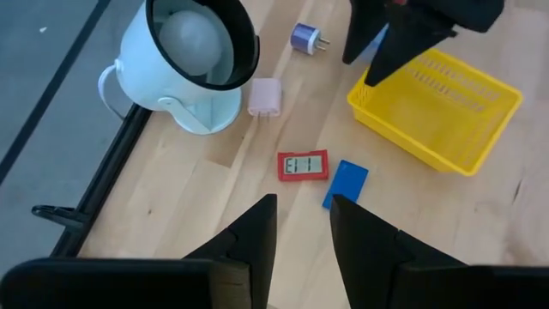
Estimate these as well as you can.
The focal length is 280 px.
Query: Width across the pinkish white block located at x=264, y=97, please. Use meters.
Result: To grasp the pinkish white block located at x=264, y=97, the gripper must open about 0.042 m.
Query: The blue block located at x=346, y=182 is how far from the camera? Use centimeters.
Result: The blue block located at x=346, y=182 sits 33.1 cm from the camera.
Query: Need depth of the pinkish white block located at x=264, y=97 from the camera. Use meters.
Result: From where the picture was taken, the pinkish white block located at x=264, y=97 is about 0.363 m away.
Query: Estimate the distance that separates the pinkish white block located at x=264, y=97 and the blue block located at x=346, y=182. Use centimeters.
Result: The 3D distance between the pinkish white block located at x=264, y=97 and the blue block located at x=346, y=182 comes to 15.0 cm.
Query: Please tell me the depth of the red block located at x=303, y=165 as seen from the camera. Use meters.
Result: The red block located at x=303, y=165 has a depth from the camera of 0.347 m.
